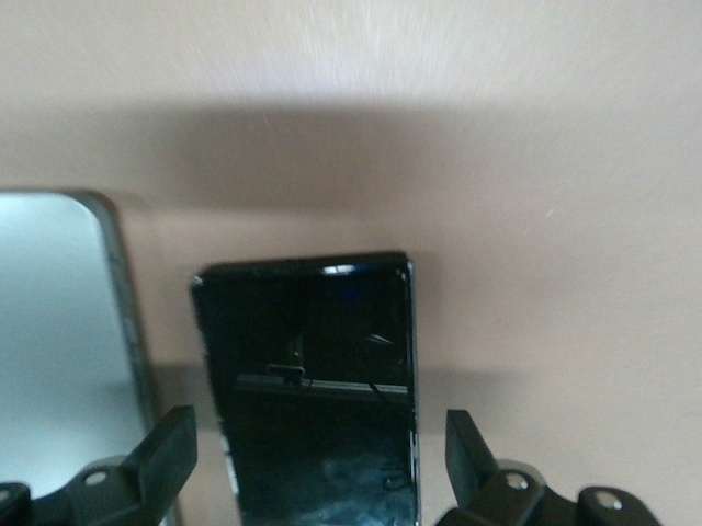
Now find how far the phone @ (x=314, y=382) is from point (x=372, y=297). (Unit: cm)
About 3.6 cm
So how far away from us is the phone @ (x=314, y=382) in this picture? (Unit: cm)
About 14.1 cm
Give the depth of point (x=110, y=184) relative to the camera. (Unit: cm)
About 12.6 cm
